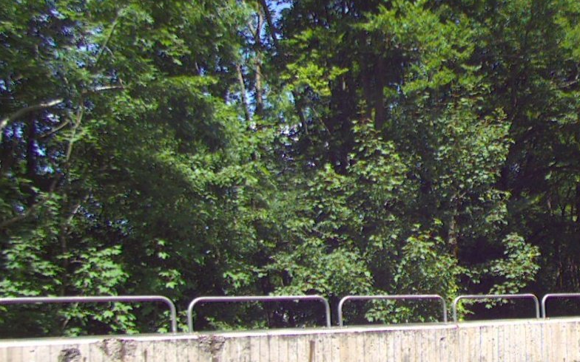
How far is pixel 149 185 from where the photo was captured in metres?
13.7

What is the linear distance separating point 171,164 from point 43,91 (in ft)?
14.5

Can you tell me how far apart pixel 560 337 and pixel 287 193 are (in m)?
7.78

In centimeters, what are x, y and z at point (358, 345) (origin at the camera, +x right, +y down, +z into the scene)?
(86, 197, 898)

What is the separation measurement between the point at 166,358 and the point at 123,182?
27.4 ft

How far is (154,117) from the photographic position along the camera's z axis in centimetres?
1295

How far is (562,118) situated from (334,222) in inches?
280

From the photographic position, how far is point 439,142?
18.3 meters

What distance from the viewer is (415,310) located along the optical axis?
15.9 metres

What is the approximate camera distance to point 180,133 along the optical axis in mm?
12558

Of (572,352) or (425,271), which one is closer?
(572,352)

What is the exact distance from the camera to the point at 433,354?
31.7ft

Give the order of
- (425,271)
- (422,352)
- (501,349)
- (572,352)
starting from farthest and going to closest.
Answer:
(425,271), (572,352), (501,349), (422,352)

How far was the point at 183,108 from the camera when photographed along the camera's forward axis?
1214 cm

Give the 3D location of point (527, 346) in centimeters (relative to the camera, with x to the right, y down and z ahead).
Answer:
(360, 240, 1066)

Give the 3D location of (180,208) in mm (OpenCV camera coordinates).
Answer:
(-2043, 525, 14366)

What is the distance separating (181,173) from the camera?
15745 millimetres

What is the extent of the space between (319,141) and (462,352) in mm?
13508

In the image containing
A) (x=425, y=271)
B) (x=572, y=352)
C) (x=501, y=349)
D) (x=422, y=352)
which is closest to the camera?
(x=422, y=352)

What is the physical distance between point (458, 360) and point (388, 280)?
8.67 m

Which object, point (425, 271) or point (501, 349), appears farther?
point (425, 271)

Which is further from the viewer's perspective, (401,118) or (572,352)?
(401,118)

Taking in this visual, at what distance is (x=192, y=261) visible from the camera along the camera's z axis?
1484 centimetres
